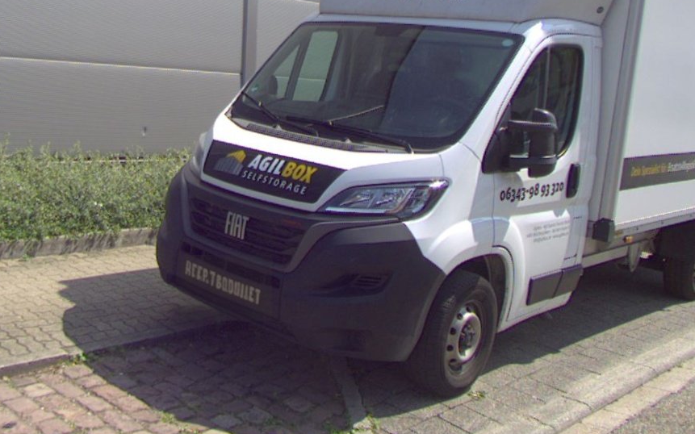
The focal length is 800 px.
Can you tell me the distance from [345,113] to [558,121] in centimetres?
140

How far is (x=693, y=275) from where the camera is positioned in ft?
25.5

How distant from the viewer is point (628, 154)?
222 inches

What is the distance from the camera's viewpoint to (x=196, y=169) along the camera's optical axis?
198 inches

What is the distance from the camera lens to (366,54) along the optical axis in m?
6.55

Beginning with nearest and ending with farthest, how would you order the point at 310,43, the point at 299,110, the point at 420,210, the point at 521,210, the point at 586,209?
the point at 420,210 < the point at 521,210 < the point at 299,110 < the point at 586,209 < the point at 310,43

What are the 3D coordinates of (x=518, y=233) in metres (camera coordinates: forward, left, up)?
(4.89, -0.94, -0.08)

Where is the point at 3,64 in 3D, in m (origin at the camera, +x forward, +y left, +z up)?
(7.45, 3.40, 1.45)

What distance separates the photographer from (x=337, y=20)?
5711 millimetres

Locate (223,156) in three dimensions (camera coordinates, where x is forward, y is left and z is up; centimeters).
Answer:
(486, 74, 35)

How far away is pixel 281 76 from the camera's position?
220 inches

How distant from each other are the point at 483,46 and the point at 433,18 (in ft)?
2.98

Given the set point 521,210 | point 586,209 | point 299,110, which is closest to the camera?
point 521,210

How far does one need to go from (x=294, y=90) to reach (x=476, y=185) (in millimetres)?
1993

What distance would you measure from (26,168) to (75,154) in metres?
0.73

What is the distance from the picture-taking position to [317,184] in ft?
14.3

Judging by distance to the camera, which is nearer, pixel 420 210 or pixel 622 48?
pixel 420 210

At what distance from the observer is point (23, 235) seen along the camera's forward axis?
20.4 ft

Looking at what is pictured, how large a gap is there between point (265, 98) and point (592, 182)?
2152mm

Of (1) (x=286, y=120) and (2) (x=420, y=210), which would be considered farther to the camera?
(1) (x=286, y=120)

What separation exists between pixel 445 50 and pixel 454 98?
3.95 ft

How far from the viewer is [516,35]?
494cm

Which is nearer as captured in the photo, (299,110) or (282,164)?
(282,164)
